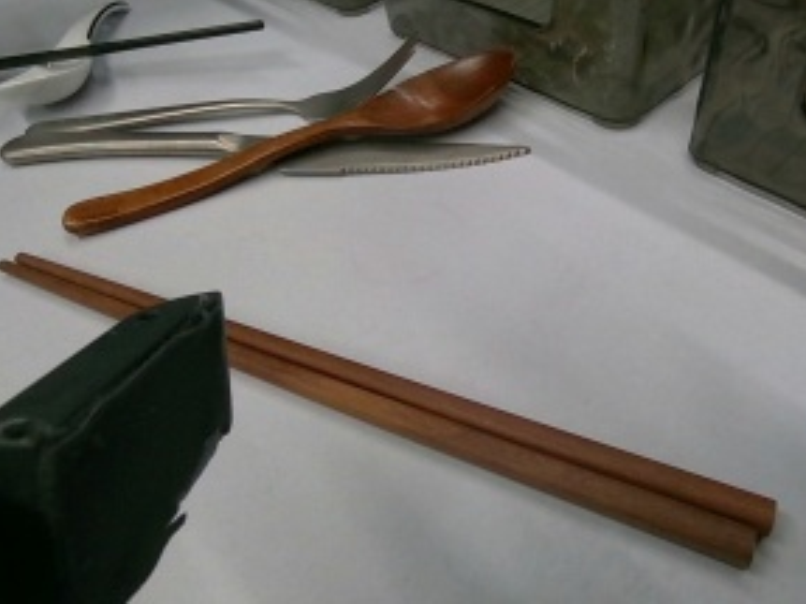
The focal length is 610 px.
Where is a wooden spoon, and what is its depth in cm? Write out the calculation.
Location: (439, 99)
Endpoints: (64, 224), (512, 75)
Apparent size = √((512 − 64)² + (224 − 75)²) = 472 px
Physical size ≈ 18.0 cm
Distance from the camera = focal length × physical size ÷ apparent size = 610 × 18.0 ÷ 472 = 23.3 cm
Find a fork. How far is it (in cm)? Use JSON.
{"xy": [318, 105], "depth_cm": 26.7}
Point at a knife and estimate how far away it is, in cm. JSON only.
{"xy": [360, 158], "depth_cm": 23.8}
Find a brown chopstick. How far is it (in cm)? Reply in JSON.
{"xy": [709, 532], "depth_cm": 12.7}
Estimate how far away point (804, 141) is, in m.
0.182
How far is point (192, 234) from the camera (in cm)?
22.2
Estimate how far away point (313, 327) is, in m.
0.185
